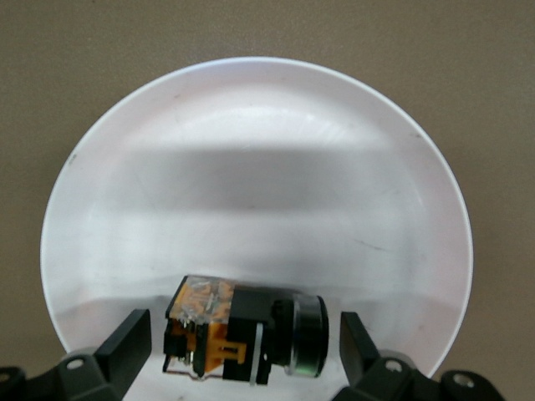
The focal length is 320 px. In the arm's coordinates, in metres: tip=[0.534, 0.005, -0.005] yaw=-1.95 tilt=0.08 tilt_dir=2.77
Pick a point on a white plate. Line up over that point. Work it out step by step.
White plate: at (262, 170)
Going straight down, the gripper lands at: (248, 319)
Gap right in the image ≈ 0.009 m
Gap up in the image ≈ 0.076 m
Image right, in the arm's axes = (cos(yaw), sin(yaw)) = (cos(-1.95), sin(-1.95)) = (-0.370, -0.929)
Image up, in the arm's axes = (-sin(yaw), cos(yaw)) = (0.929, -0.370)
Move = gap right · image right + gap up · image up = 0.009 · (-0.370, -0.929) + 0.076 · (0.929, -0.370) = (0.067, -0.036) m
Goal = tip + move = (0.534, 0.005) + (0.067, -0.036) = (0.601, -0.031) m
Length of the move = √(0.067² + (-0.036)²) = 0.076 m
Lined up to begin with (within 0.02 m)? 0.076 ≥ 0.02, so no
